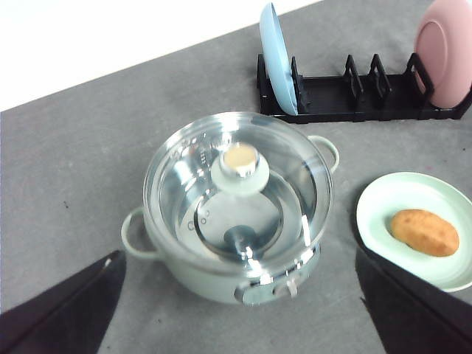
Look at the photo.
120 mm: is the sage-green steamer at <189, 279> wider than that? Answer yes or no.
Yes.

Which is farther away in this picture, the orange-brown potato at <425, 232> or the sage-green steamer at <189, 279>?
orange-brown potato

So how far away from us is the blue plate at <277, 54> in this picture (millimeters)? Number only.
524

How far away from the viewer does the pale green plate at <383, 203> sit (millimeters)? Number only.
577

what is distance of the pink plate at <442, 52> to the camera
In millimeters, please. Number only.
593

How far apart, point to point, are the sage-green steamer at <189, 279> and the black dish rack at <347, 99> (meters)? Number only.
0.499

